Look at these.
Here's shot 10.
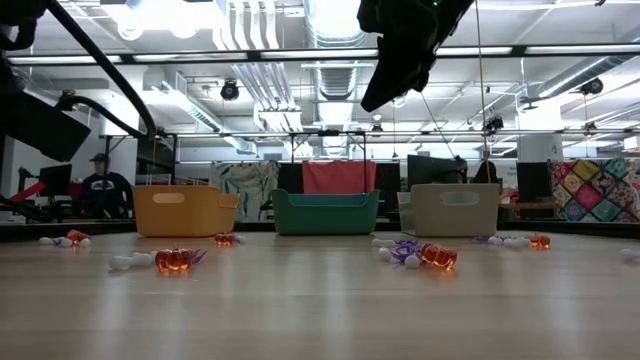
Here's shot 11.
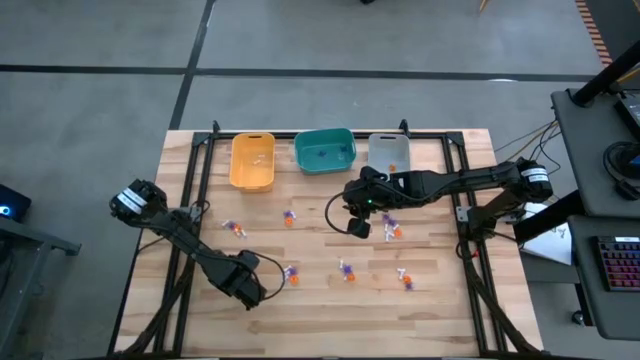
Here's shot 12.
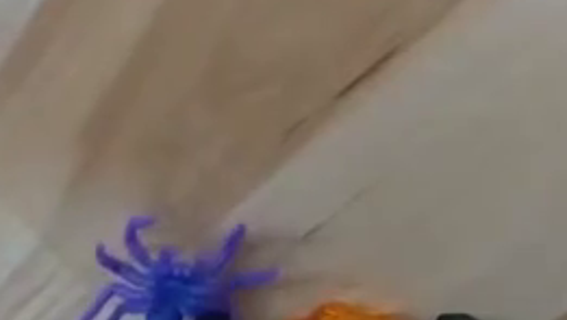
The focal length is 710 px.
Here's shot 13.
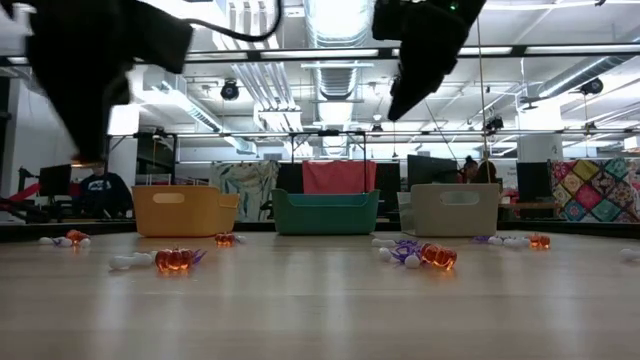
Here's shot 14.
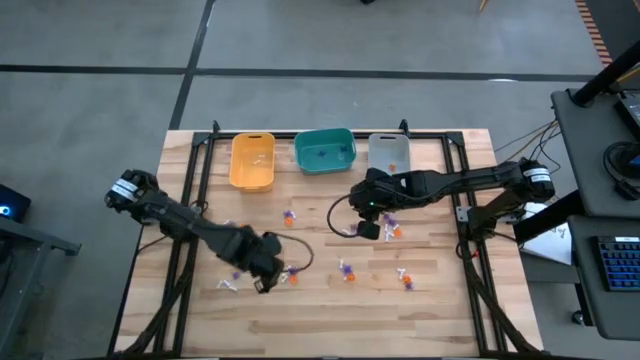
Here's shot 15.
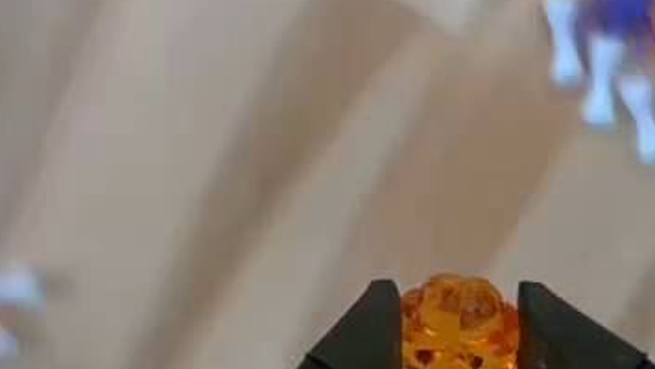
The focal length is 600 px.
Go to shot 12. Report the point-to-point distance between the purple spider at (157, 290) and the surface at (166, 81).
34 millimetres

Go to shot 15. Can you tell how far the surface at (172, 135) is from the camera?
188 millimetres

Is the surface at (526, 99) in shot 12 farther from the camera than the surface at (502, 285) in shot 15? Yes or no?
No

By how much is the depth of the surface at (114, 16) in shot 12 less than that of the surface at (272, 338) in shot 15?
99 millimetres

